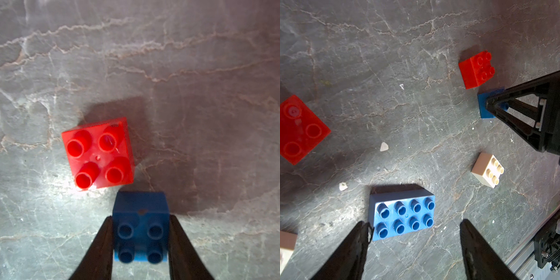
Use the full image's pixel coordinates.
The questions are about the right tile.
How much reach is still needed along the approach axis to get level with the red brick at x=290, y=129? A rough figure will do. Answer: 3 cm
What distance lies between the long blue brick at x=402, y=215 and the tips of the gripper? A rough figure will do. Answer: 5 cm
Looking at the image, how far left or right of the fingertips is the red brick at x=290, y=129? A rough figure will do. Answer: Left: 8 cm
